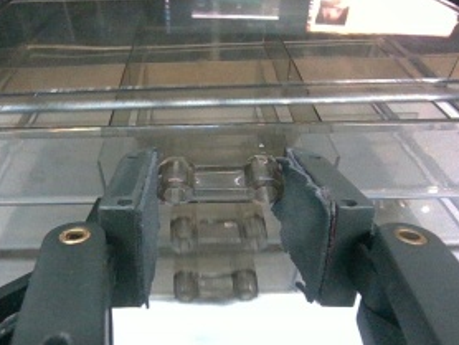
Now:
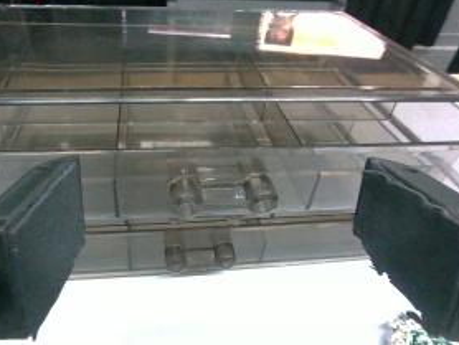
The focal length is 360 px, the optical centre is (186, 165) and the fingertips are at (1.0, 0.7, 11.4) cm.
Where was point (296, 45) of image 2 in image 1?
[351, 24]
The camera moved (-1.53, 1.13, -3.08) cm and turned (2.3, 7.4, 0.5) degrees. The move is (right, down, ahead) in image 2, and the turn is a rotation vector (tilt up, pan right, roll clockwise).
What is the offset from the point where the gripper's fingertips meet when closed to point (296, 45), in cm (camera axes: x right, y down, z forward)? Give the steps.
Match in image 1: (351, 24)
Lens distortion: small
Without the rotation = (351, 24) rotated by (-2.3, -7.4, -0.5) degrees = (295, 46)
Shift in x = 295 − 296 = -1 px, too small to triangulate
Depth ≈ 23.8 cm
Right of the camera = (x − centre x) × depth ÷ focal length = (296 − 186) × 23.8 ÷ 360 = 7.3 cm
Down from the camera = (y − centre y) × depth ÷ focal length = (45 − 165) × 23.8 ÷ 360 = -7.9 cm
From the fingertips = (right, down, depth) − fingertips = (7.3, -7.9, 23.8) − (1.0, 0.7, 11.4) = (6.3, -8.6, 12.4) cm
Between the fingers? no
